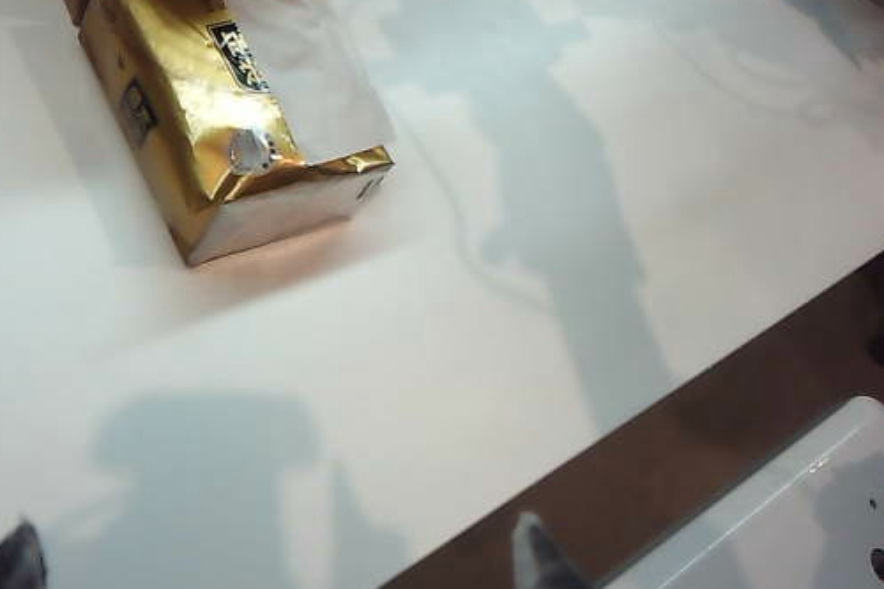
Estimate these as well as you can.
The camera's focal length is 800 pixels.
**Is the tissue pack at (227, 108) on the left or right of the gripper as seen in the photo?**
left

**Along the gripper's forward direction, how far do the fingertips have left to the tissue pack at (227, 108), in m?**
0.271 meters

